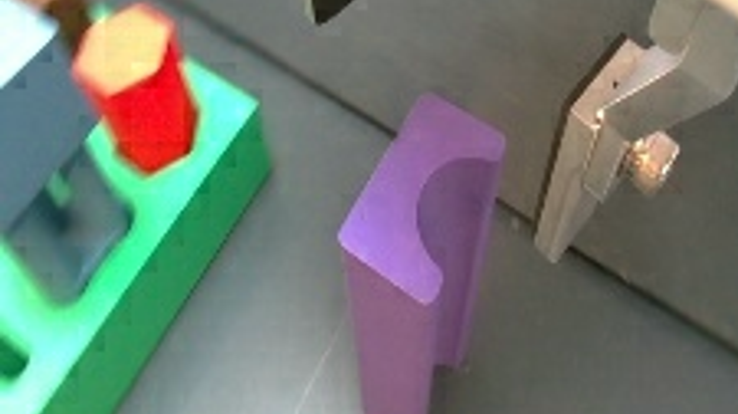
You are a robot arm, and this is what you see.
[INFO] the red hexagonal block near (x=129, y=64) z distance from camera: 11 in
